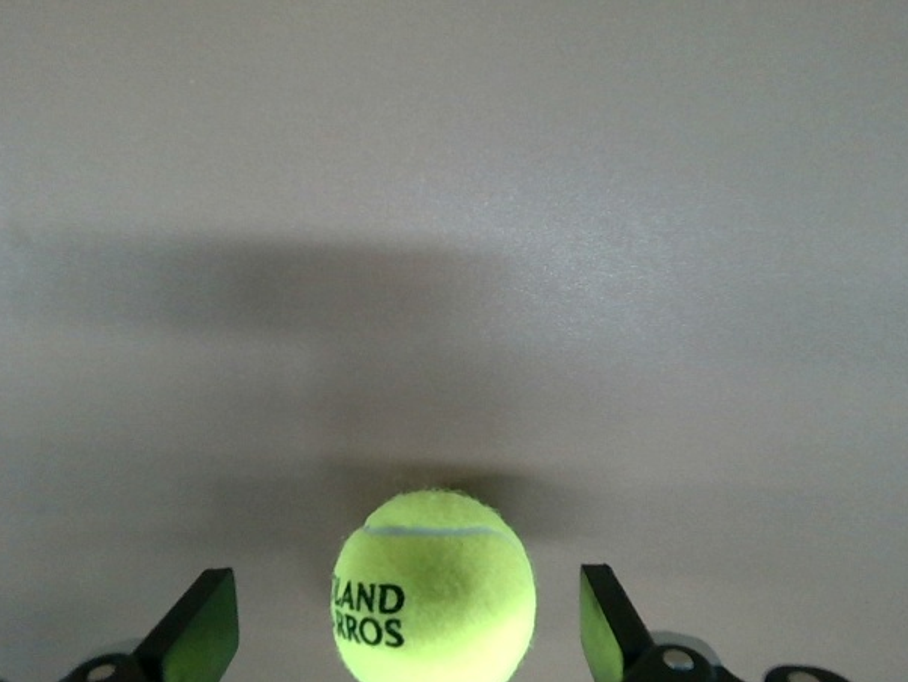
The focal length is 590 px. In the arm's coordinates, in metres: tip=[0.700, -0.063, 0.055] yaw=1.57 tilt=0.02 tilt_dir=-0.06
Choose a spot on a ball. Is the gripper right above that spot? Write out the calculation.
Ball: at (435, 601)
Going straight down, the gripper lands at: (408, 577)
Error right in the image ~ 0.007 m
Error up in the image ~ -0.005 m
Image right, in the arm's axes = (cos(yaw), sin(yaw)) = (cos(1.57), sin(1.57)) = (0.001, 1.000)
Image up, in the arm's axes = (-sin(yaw), cos(yaw)) = (-1.000, 0.001)
Move = error right * image right + error up * image up = 0.007 * (0.001, 1.000) + (-0.005) * (-1.000, 0.001) = (0.005, 0.007) m
Target = tip + move = (0.700, -0.063) + (0.005, 0.007) = (0.705, -0.056) m
Distance to move = sqrt(0.005**2 + 0.007**2) = 0.009 m
Lined up (within 0.02 m)? 0.009 < 0.02, so yes
